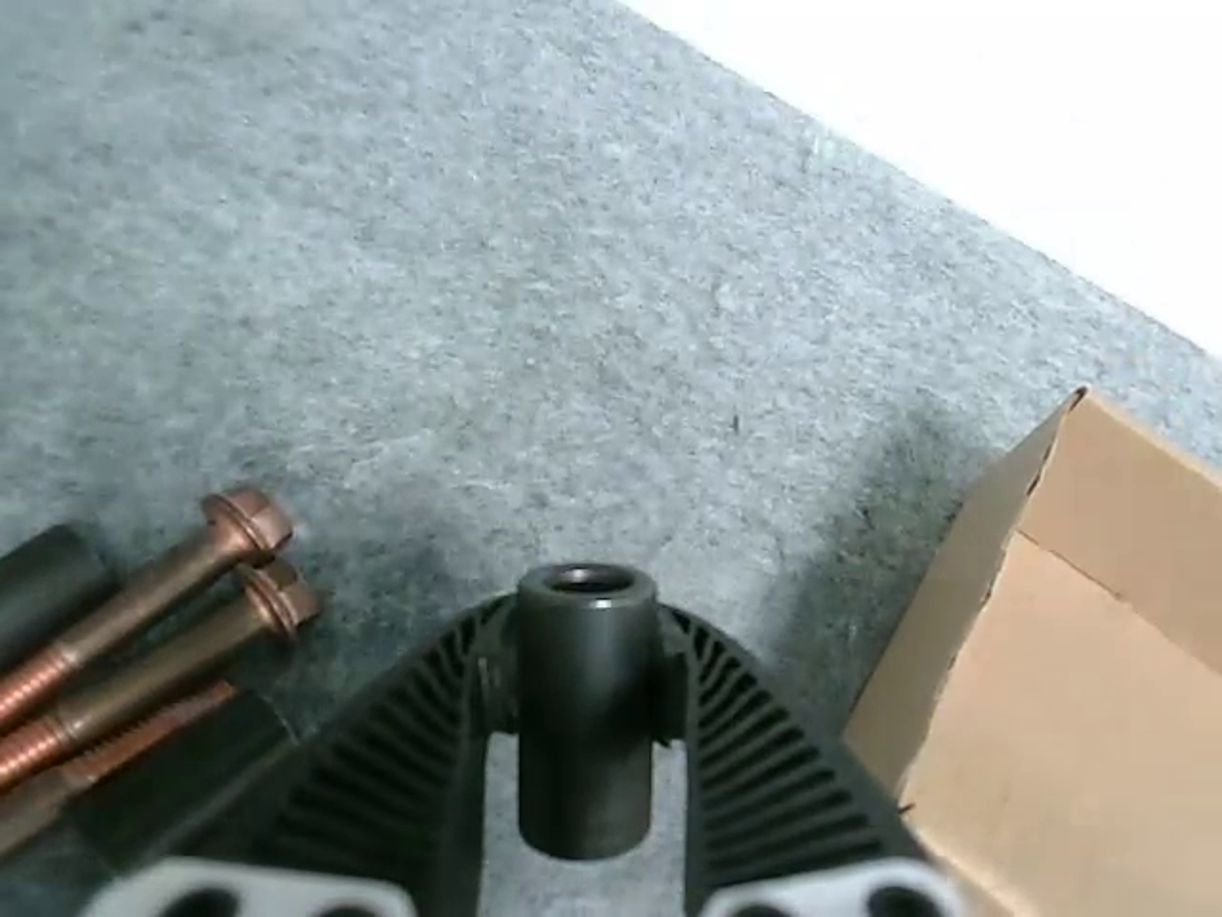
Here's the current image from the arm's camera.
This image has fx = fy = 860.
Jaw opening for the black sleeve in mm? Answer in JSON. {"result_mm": 19}
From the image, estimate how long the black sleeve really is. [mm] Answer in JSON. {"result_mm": 38}
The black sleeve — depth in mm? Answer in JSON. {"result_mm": 109}
